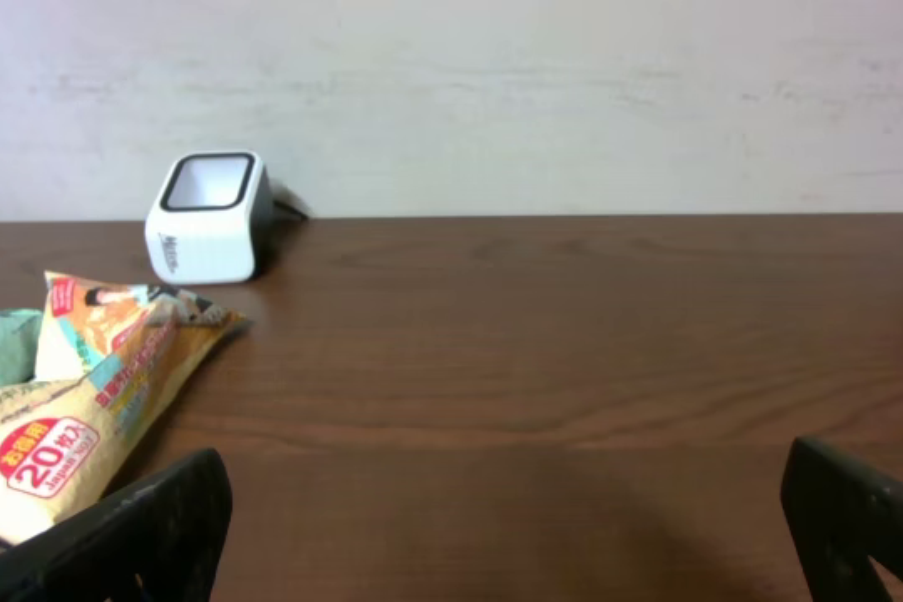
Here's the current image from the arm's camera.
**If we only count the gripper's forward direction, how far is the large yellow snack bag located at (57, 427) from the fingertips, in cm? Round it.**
About 14 centimeters.

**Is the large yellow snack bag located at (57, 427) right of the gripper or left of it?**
Left, that's it.

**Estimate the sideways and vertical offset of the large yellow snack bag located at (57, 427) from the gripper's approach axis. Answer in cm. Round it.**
The gripper should go 22 centimeters left and 10 centimeters down.

